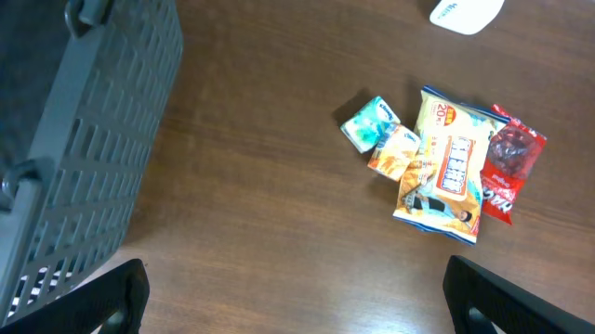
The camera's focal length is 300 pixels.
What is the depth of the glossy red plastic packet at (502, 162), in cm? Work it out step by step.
Actual size ≈ 16.0 cm
Edge pixels: (482, 211), (520, 121)
Size in the image = √((520 − 482)² + (211 − 121)²) = 98 px
Depth = focal length × actual size / size in the image = 300 × 16.0 / 98 = 49.0 cm
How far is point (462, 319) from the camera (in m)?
0.084
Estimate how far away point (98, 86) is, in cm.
20.9
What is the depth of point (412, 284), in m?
0.470
